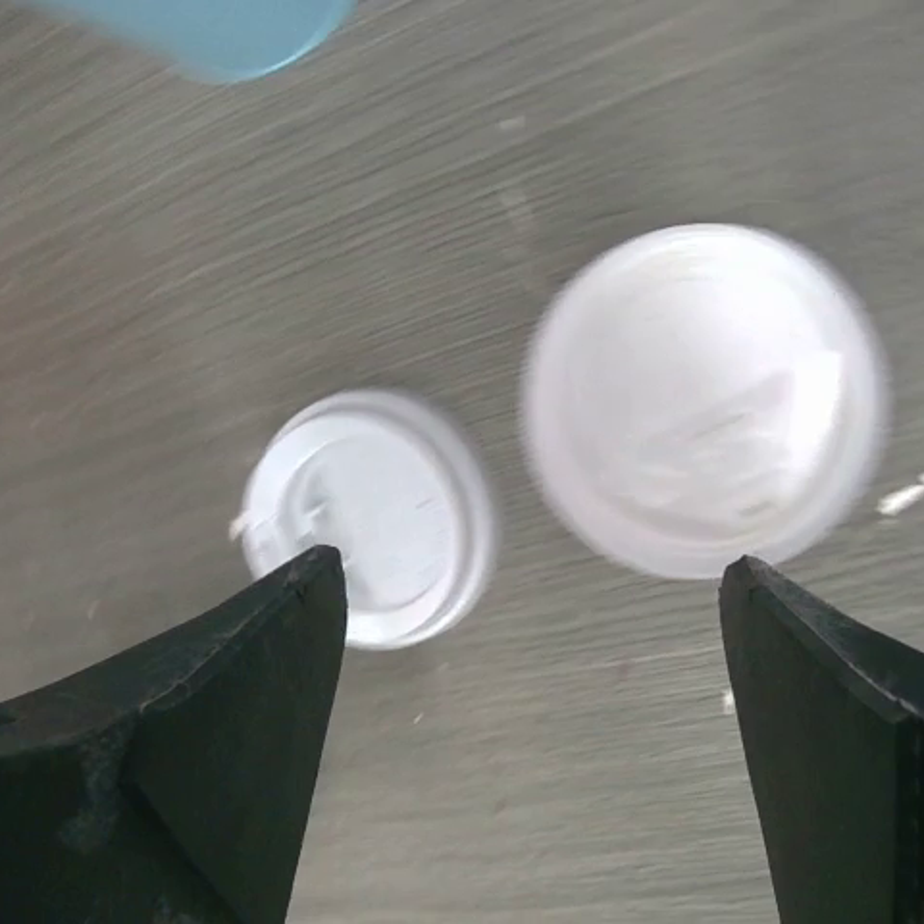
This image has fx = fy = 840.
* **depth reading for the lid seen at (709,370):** 226 mm
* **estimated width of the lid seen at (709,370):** 97 mm
